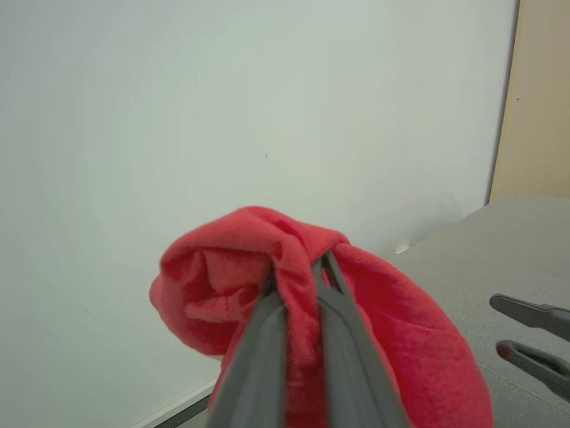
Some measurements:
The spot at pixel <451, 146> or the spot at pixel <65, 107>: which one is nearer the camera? spot at pixel <65, 107>
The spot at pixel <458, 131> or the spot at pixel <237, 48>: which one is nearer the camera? spot at pixel <237, 48>
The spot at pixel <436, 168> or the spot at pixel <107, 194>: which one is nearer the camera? spot at pixel <107, 194>
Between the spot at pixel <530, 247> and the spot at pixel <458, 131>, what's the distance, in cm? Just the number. 62.2
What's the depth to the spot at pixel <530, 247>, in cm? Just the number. 64.7
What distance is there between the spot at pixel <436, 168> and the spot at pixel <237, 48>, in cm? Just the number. 83.8
